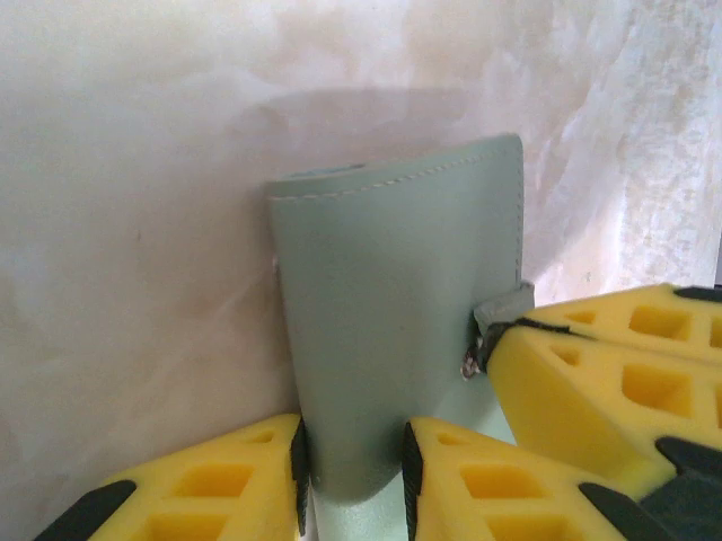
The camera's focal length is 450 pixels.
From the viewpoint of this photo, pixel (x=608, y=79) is seven inches away.
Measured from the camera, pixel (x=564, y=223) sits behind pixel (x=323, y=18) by three inches.
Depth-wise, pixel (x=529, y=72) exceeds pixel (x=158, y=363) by two inches.
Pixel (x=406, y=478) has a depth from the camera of three inches.
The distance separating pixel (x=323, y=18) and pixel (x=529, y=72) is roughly three inches.
